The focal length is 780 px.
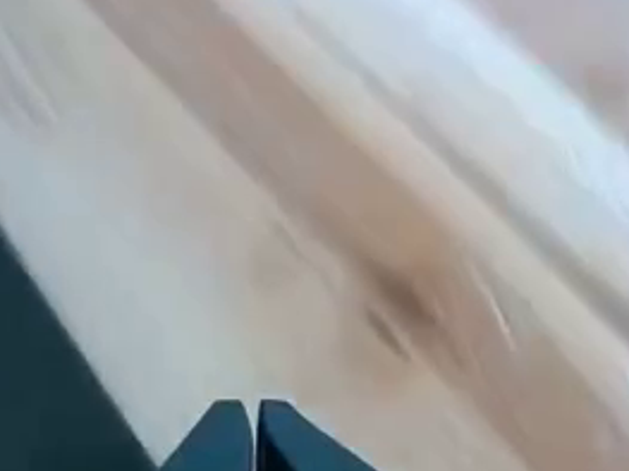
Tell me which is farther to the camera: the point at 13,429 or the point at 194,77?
the point at 194,77

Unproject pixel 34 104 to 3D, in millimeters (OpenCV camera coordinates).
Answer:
(-71, -34, 191)

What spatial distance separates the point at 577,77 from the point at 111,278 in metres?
0.14

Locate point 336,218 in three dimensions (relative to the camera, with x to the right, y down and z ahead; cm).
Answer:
(0.4, -0.4, 19.8)

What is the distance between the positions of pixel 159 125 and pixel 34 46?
3.9cm

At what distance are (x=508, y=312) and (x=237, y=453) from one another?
12.7cm

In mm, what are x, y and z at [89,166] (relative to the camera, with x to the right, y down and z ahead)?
(-56, -17, 189)

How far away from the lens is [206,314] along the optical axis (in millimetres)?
182

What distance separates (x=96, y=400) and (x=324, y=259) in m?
0.07

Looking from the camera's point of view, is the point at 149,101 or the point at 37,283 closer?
the point at 37,283

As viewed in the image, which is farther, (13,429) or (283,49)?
(283,49)

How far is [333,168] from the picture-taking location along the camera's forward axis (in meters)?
0.20

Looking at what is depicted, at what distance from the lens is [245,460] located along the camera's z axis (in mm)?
83

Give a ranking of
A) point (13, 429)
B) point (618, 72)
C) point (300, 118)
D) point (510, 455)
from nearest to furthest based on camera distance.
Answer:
point (13, 429)
point (510, 455)
point (300, 118)
point (618, 72)

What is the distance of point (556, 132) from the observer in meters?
0.22

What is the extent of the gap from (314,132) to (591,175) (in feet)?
0.24

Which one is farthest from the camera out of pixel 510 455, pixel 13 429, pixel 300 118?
pixel 300 118

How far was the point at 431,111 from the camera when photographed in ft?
0.71

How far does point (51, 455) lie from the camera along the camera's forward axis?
16.2cm

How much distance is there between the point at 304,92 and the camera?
210 millimetres

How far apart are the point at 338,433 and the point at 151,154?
8.2 cm

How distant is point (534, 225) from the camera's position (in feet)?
0.69

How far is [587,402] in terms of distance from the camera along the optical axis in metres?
0.20
